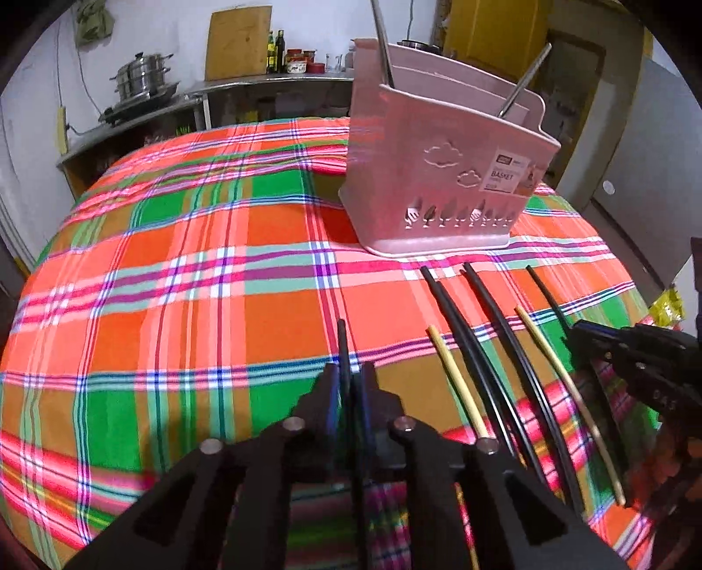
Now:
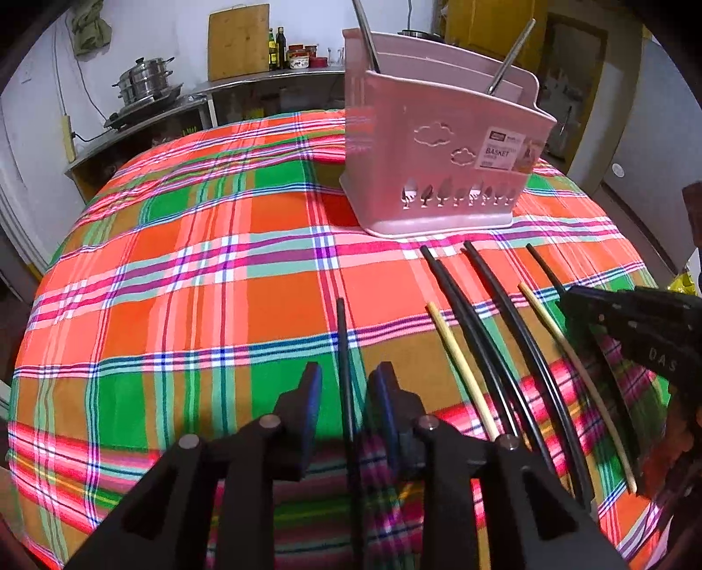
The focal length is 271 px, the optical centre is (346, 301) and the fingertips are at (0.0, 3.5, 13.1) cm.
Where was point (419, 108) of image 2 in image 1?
[430, 128]
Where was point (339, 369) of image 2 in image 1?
[341, 393]
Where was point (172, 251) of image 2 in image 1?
[164, 260]
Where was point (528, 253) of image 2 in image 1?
[524, 275]
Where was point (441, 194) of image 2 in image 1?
[444, 214]
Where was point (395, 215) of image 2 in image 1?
[397, 234]
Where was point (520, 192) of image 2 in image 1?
[519, 213]
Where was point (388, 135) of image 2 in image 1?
[396, 153]
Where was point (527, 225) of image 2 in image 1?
[523, 246]
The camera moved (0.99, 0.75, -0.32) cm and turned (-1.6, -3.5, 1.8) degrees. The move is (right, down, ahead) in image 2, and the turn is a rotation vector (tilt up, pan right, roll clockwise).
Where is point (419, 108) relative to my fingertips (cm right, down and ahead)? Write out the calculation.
In image 1: (430, 128)
Lens distortion: large, but it mostly cancels out here
With the camera's turn undone = (430, 128) rotated by (1.6, 3.5, -1.8) degrees = (444, 110)
Parallax in x = 444 − 419 = 25 px
Pixels from centre = 444 − 346 = 98 px
Depth = (focal length × move right − pixels from centre × move ahead) / parallax = (271 × 0.99 − 98 × (-0.32)) / 25 = (268.29 − (-31.36)) / 25 = 299.65 / 25 = 12.0 cm
Right of the camera ≈ 4.1 cm
Down from the camera ≈ -10.9 cm
From the fingertips = (right, down, depth) − fingertips = (4.1, -10.9, 12.0) − (0.0, 3.5, 13.1) = (4.1, -14.4, -1.1) cm
Would closing now pinch that exact spot? no
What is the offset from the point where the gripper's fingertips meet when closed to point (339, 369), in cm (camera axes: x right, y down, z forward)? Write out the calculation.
In image 1: (341, 393)
Lens distortion: small
With the camera's turn undone = (341, 393) rotated by (1.6, 3.5, -1.8) degrees = (360, 385)
Parallax in x = 360 − 339 = 21 px
Pixels from centre = 360 − 346 = 14 px
Depth = (focal length × move right − pixels from centre × move ahead) / parallax = (271 × 0.99 − 14 × (-0.32)) / 21 = (268.29 − (-4.48)) / 21 = 272.77 / 21 = 13.0 cm
Right of the camera ≈ -0.4 cm
Down from the camera ≈ 3.4 cm
From the fingertips = (right, down, depth) − fingertips = (-0.4, 3.4, 13.0) − (0.0, 3.5, 13.1) = (-0.4, -0.1, -0.1) cm
Would closing now pinch that exact spot? yes
